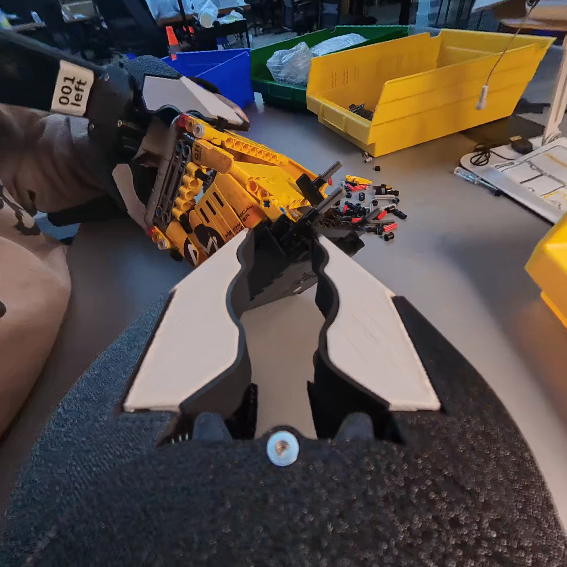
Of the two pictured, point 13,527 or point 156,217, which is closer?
point 13,527

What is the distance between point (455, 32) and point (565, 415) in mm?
633

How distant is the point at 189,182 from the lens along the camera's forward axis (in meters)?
0.174

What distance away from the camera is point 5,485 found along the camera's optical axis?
190 millimetres

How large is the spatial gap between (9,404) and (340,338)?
0.849 feet

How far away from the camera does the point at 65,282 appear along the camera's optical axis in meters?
0.296

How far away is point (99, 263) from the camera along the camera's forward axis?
1.066 ft

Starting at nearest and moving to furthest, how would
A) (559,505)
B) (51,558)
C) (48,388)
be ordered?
(51,558) < (559,505) < (48,388)

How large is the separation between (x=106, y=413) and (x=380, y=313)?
7.3 centimetres

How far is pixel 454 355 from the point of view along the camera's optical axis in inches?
2.95

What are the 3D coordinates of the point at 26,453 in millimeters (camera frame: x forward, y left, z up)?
(201, 170, -111)

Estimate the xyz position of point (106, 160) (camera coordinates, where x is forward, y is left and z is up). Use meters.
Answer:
(0.243, 0.153, 0.108)

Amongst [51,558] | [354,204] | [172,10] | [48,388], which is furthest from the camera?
[172,10]

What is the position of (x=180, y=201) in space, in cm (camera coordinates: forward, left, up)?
(18.1, 6.6, 5.3)

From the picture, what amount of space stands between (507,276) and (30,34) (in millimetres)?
5352

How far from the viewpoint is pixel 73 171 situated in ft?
1.120

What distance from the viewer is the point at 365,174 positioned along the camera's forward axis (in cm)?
38.7

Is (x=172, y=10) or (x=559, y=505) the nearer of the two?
(x=559, y=505)

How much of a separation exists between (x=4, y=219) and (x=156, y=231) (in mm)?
192

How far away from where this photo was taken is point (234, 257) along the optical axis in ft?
0.366

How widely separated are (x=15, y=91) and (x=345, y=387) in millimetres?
280

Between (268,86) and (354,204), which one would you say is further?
(268,86)

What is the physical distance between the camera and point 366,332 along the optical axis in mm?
81
